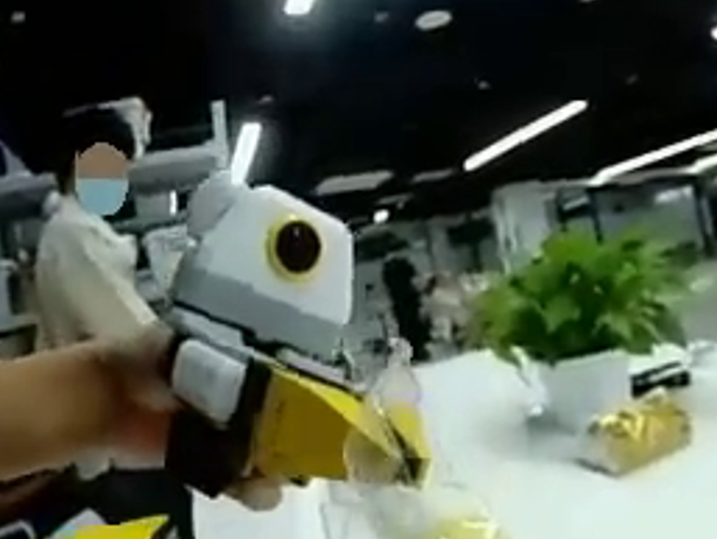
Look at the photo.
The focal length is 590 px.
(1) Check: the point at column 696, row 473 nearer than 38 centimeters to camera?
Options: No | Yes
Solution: No
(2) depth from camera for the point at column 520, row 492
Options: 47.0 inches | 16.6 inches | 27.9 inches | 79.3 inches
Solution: 27.9 inches
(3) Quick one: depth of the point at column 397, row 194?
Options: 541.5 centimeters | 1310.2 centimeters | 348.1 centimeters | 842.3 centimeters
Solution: 541.5 centimeters
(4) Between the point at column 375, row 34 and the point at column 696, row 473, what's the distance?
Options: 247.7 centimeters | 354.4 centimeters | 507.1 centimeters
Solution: 354.4 centimeters
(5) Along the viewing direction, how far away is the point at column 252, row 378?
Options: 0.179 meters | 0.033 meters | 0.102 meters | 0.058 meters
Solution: 0.179 meters
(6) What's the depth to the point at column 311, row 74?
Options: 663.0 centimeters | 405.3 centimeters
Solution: 405.3 centimeters
